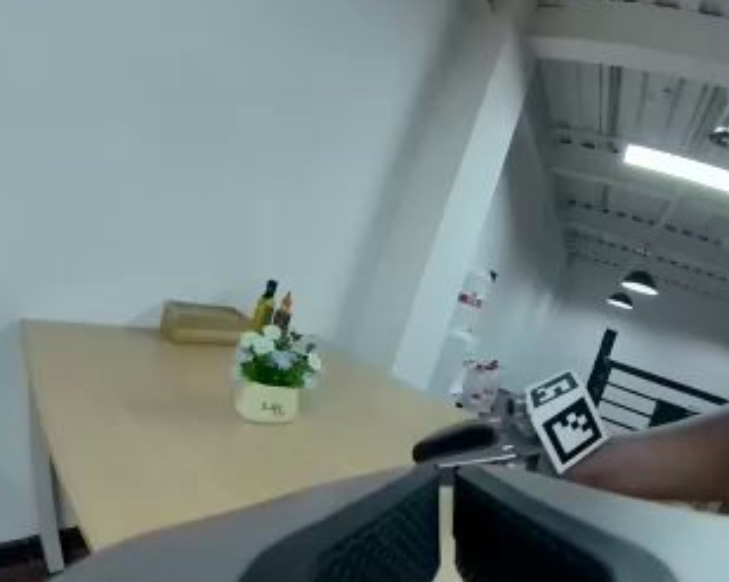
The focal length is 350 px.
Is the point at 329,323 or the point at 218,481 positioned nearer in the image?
the point at 218,481

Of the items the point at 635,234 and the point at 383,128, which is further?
the point at 635,234

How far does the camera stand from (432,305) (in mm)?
1685

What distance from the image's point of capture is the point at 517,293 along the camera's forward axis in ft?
11.939

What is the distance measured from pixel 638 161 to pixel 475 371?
2.103 meters

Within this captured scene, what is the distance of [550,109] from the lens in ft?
8.526

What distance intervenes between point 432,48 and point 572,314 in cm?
377.2

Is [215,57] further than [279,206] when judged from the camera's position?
No

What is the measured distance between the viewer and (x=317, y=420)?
2.489ft

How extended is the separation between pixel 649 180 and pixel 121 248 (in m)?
3.745

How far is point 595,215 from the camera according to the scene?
12.319 feet

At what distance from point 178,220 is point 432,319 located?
120.6 cm

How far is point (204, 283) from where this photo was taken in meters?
1.044

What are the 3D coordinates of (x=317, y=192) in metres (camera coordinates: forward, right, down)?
(1.257, -0.173, -0.351)

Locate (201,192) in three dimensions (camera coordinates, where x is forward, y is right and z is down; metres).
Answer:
(0.952, -0.454, -0.268)

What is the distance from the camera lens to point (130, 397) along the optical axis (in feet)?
1.959

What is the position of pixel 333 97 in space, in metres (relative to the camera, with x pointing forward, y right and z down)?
(1.155, -0.123, -0.667)

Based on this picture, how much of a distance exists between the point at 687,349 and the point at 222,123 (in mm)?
5118

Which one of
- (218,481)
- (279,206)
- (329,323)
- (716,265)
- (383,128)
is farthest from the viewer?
(716,265)

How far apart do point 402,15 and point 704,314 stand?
473.1 centimetres

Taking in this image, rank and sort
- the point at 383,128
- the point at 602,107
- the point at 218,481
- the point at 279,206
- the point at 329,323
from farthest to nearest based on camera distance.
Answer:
the point at 602,107
the point at 329,323
the point at 383,128
the point at 279,206
the point at 218,481

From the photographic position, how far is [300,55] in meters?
1.001

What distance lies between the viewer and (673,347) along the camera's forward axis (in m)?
3.419
